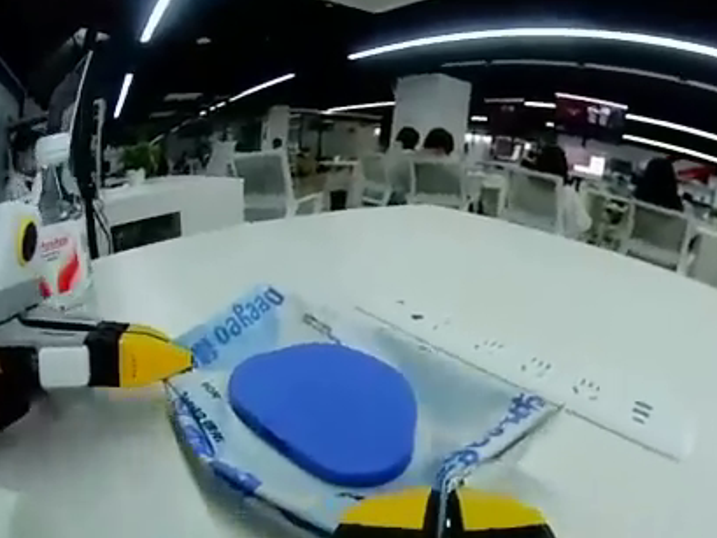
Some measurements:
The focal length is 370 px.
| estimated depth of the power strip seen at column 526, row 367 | 0.245 m |
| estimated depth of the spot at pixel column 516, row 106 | 3.326 m |
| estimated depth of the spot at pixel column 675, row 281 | 0.497 m |
